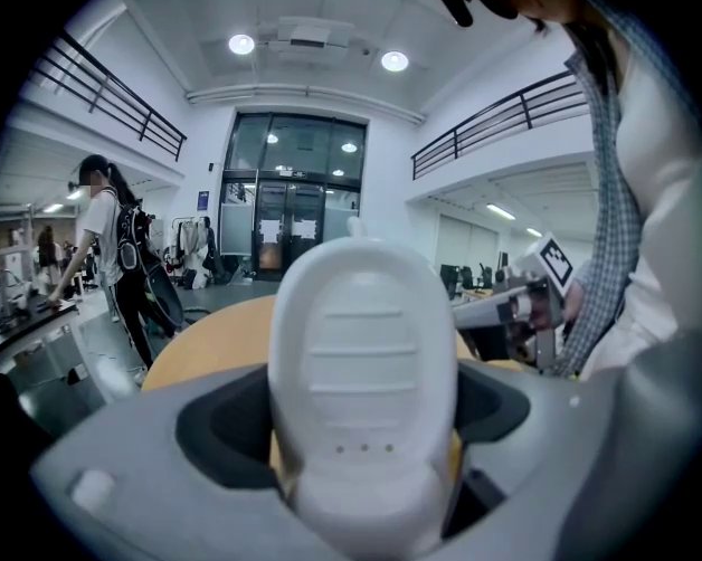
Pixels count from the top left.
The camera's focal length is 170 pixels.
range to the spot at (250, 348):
364 millimetres
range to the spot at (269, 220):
3562 millimetres
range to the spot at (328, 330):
83 millimetres
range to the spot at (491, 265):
4869 millimetres
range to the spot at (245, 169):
3153 millimetres
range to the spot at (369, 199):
3634 millimetres
